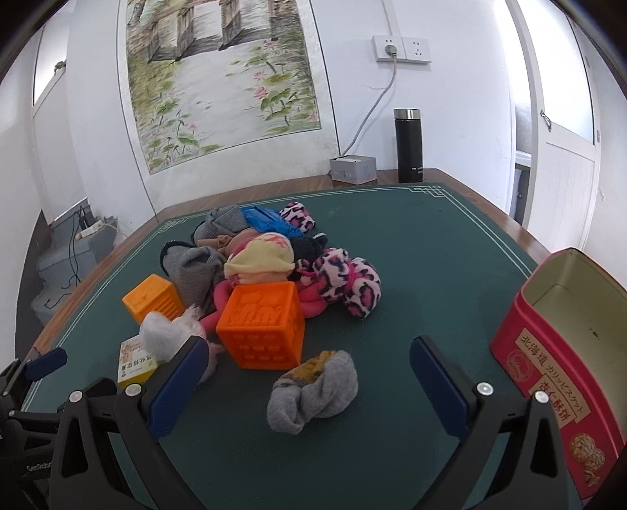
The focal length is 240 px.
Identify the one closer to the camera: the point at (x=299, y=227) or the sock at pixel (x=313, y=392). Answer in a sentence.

Of the sock at pixel (x=313, y=392) and the point at (x=299, y=227), the one nearer the lens is the sock at pixel (x=313, y=392).

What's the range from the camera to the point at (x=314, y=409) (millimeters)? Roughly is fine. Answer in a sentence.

The point at (x=314, y=409) has a depth from the camera of 123 mm.

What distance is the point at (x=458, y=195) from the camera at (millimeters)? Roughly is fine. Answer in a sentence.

The image puts the point at (x=458, y=195) at a depth of 434 mm.

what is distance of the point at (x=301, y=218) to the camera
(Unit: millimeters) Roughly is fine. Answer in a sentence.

The depth of the point at (x=301, y=218) is 330 mm.

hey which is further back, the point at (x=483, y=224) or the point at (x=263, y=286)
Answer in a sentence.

Checking the point at (x=483, y=224) against the point at (x=263, y=286), the farther from the camera turns out to be the point at (x=483, y=224).

